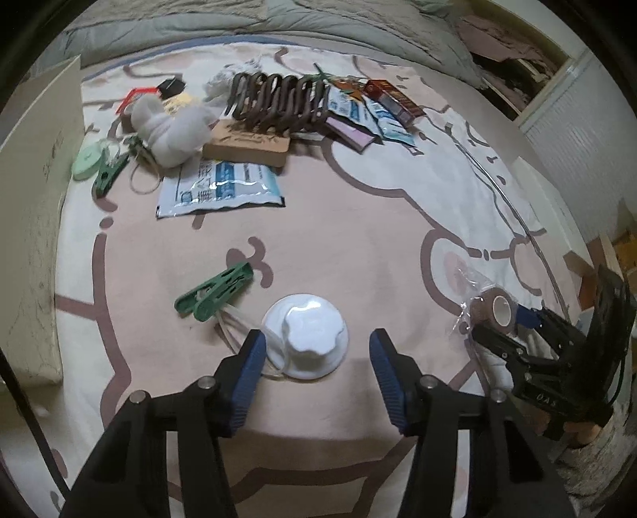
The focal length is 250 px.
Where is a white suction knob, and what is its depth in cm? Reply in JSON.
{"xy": [304, 340], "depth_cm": 12.1}
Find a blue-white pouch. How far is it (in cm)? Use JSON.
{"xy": [219, 187], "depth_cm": 16.6}
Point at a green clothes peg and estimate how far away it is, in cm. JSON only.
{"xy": [215, 295], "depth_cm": 12.5}
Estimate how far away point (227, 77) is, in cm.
19.4
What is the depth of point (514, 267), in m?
0.24
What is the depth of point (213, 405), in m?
0.07
